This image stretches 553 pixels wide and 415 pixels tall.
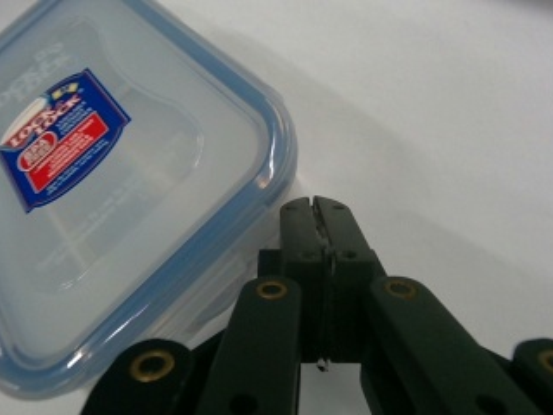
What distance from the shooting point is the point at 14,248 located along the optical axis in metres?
0.097

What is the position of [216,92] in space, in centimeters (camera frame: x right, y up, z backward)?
(-1.5, 3.0, -9.8)

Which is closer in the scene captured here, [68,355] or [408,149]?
[68,355]

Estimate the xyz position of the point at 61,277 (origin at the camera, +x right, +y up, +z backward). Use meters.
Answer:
(-0.052, -0.017, -0.090)

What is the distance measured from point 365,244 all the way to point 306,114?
83 mm

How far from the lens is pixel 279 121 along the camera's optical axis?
0.090m

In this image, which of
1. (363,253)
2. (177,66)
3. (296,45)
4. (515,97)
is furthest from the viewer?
(296,45)

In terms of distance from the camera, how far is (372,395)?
70 millimetres

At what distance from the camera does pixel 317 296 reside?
0.079m

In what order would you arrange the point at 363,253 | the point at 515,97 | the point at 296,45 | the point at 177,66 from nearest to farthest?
the point at 363,253 → the point at 177,66 → the point at 515,97 → the point at 296,45

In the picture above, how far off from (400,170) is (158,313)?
0.092 m

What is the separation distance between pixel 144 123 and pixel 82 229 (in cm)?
3.1

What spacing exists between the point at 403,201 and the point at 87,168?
0.098 meters

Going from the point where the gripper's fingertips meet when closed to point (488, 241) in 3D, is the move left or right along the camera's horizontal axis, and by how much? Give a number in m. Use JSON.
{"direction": "right", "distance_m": 0.057}

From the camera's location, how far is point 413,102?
0.140 m

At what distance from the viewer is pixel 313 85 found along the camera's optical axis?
15.5 centimetres

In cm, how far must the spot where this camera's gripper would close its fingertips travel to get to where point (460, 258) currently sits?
4.9

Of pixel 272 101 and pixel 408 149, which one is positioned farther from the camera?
pixel 408 149

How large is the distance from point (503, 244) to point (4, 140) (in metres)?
0.156

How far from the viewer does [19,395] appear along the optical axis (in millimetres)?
80

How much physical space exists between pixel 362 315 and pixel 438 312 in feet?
0.055

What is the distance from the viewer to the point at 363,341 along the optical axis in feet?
0.248

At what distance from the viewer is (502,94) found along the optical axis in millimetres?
132

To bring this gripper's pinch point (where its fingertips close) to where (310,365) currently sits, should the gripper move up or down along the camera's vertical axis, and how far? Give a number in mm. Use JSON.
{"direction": "down", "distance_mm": 43}

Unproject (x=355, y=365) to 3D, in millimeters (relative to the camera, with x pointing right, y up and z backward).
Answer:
(24, -48, -114)

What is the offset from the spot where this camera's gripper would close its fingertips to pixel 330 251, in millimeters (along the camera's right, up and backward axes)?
(2, -3, 31)
